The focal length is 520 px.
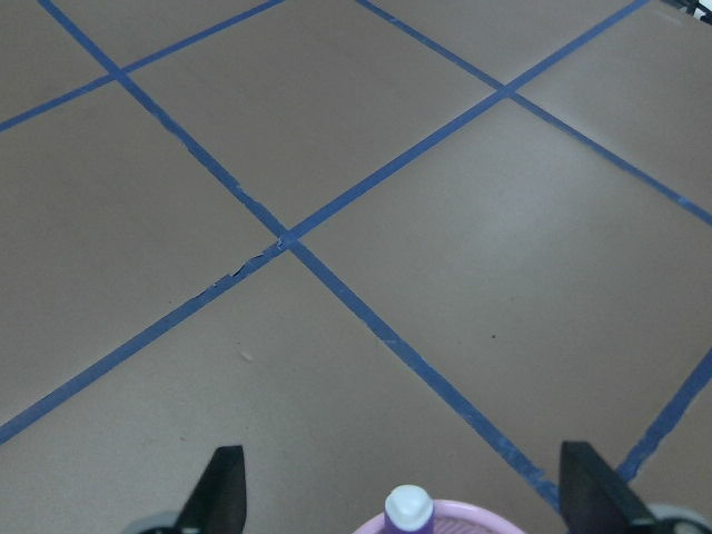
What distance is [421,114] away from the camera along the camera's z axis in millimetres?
429

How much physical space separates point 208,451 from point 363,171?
0.223 meters

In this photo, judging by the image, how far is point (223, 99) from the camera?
435 mm

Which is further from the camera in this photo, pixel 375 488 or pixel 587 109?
pixel 587 109

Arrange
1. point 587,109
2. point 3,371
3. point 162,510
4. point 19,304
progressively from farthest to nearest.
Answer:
point 587,109 > point 19,304 > point 3,371 > point 162,510

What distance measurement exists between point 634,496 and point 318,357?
21.5 centimetres

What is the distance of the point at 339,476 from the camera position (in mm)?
275

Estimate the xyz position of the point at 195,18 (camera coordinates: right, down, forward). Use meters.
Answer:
(-0.158, -0.242, 0.497)

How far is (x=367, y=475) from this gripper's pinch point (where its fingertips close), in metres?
0.127

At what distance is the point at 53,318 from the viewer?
322 millimetres

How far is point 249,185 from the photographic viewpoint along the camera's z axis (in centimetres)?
38.4

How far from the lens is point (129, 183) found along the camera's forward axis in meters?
0.383

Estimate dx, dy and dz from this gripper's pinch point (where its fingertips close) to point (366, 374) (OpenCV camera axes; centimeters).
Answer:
(-0.8, 0.5, 14.5)

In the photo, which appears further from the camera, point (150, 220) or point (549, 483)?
point (150, 220)

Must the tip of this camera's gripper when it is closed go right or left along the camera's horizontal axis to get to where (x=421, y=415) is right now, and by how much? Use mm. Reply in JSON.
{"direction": "right", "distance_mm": 23}

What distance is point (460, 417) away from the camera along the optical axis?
0.293 m

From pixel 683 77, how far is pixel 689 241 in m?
0.193

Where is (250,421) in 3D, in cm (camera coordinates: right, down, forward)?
(-6.1, 8.5, 29.0)

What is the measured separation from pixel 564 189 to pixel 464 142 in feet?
0.279

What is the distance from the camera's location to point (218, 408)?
29.3cm

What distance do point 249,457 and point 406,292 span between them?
0.138m

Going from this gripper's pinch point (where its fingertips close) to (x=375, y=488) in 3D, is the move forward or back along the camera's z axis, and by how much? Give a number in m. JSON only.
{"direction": "forward", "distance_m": 0.112}

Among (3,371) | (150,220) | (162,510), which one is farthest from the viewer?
(150,220)

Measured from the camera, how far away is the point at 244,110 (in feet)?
1.403

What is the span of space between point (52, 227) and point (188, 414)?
17.6 centimetres

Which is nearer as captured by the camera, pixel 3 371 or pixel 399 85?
pixel 3 371

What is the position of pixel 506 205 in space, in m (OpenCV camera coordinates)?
(0.108, -0.047, 0.378)
